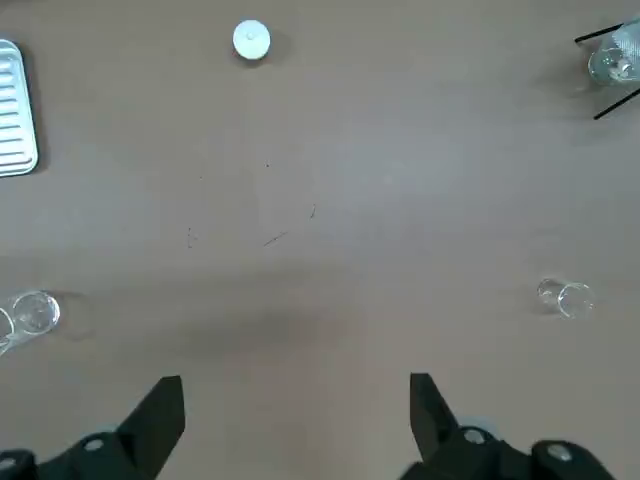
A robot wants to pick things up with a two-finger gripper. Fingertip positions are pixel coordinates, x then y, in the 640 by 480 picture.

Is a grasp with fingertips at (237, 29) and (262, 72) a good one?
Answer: Yes

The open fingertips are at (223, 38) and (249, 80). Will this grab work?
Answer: No

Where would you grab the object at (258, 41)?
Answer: [[233, 57], [276, 36]]

